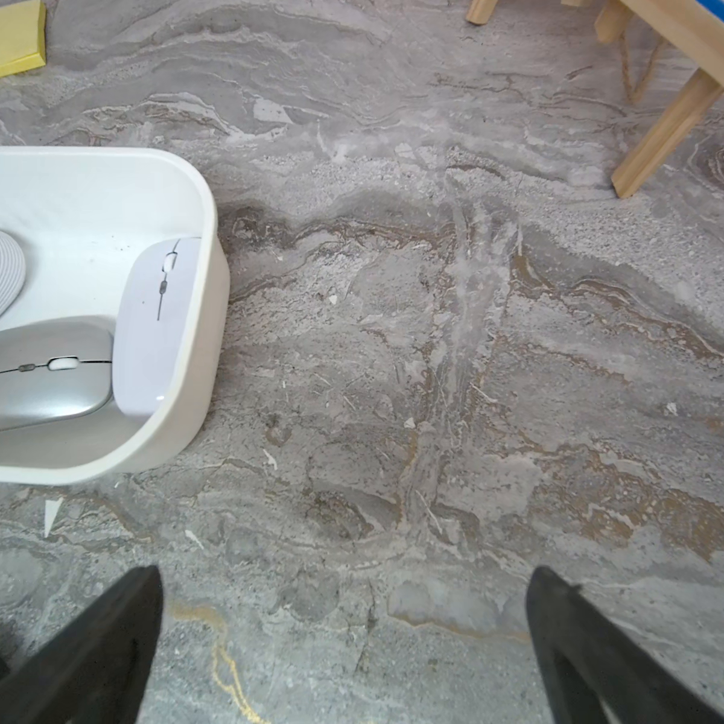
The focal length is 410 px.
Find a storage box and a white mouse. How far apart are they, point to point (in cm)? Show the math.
Storage box: at (87, 204), depth ≈ 26.4 cm
White mouse: at (159, 285), depth ≈ 24.1 cm
Offset in the image plane ≈ 7.7 cm
Depth offset = 26.4 - 24.1 = 2.3 cm
Distance = sqrt(offset in the image plane^2 + depth offset^2) = sqrt(7.7^2 + 2.3^2) = 8.0 cm
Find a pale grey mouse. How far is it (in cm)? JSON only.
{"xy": [26, 375], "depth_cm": 23.5}
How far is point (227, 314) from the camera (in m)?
0.261
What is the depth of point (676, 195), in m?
0.269
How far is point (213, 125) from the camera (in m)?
0.317
